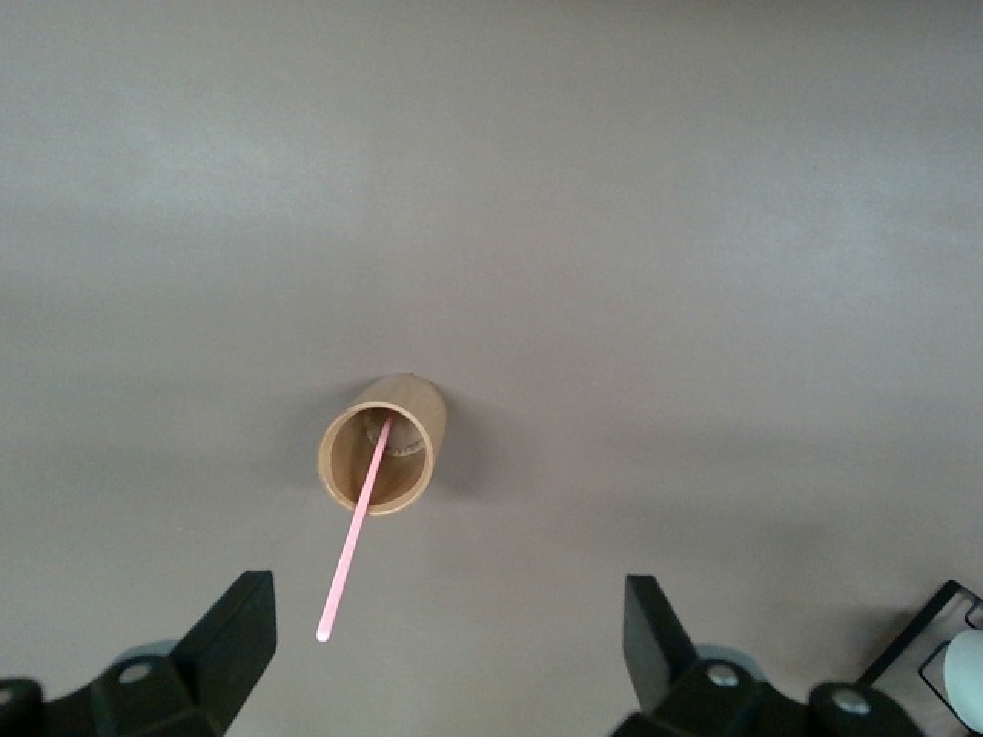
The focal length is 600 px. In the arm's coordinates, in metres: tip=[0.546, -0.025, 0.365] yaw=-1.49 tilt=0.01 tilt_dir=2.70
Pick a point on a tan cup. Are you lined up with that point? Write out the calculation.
Tan cup: pixel (404, 395)
Going straight down, the gripper lands at: (482, 385)
Error right in the image: about -0.056 m
Error up in the image: about 0.006 m
Image right, in the arm's axes = (cos(yaw), sin(yaw)) = (cos(-1.49), sin(-1.49)) = (0.081, -0.997)
Image up, in the arm's axes = (-sin(yaw), cos(yaw)) = (0.997, 0.081)
Move = error right * image right + error up * image up = -0.056 * (0.081, -0.997) + 0.006 * (0.997, 0.081) = (0.001, 0.056) m
Goal = tip + move = (0.546, -0.025) + (0.001, 0.056) = (0.547, 0.031) m
Distance to move = sqrt(0.001^2 + 0.056^2) = 0.056 m
Lined up (within 0.02 m)? 0.056 >= 0.02, so no
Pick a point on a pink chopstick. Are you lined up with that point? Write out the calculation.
Pink chopstick: pixel (332, 602)
Going straight down, the gripper lands at: (482, 385)
Error right in the image: about -0.088 m
Error up in the image: about -0.103 m
Image right, in the arm's axes = (cos(yaw), sin(yaw)) = (cos(-1.49), sin(-1.49)) = (0.081, -0.997)
Image up, in the arm's axes = (-sin(yaw), cos(yaw)) = (0.997, 0.081)
Move = error right * image right + error up * image up = -0.088 * (0.081, -0.997) + (-0.103) * (0.997, 0.081) = (-0.110, 0.079) m
Goal = tip + move = (0.546, -0.025) + (-0.110, 0.079) = (0.436, 0.054) m
Distance to move = sqrt((-0.110)^2 + 0.079^2) = 0.135 m
Lined up (within 0.02 m)? 0.135 >= 0.02, so no
